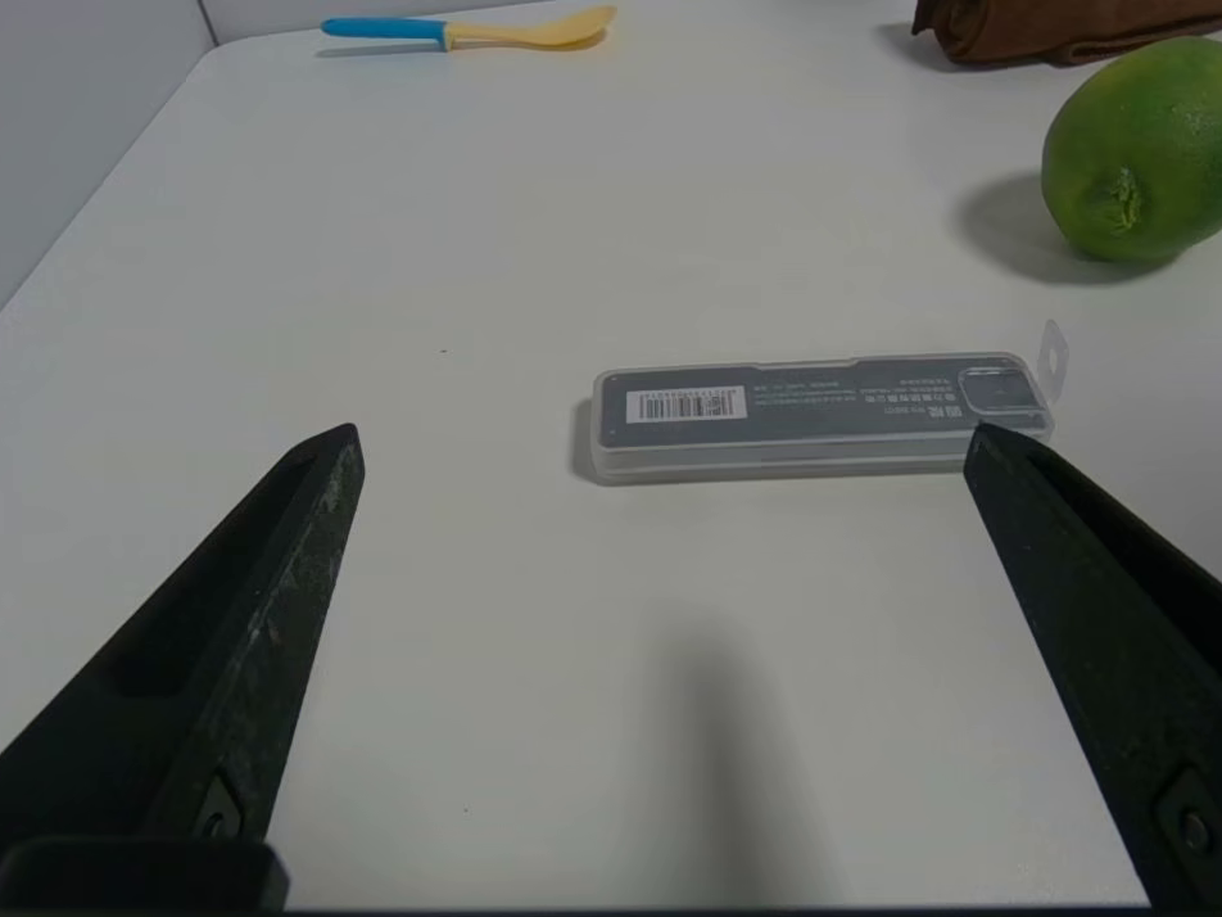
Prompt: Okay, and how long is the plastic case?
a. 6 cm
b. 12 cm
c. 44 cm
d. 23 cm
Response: b. 12 cm

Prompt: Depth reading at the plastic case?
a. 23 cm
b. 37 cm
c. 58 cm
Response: a. 23 cm

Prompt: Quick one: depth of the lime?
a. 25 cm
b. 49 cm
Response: a. 25 cm

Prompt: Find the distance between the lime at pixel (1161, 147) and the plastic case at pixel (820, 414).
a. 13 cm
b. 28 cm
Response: a. 13 cm

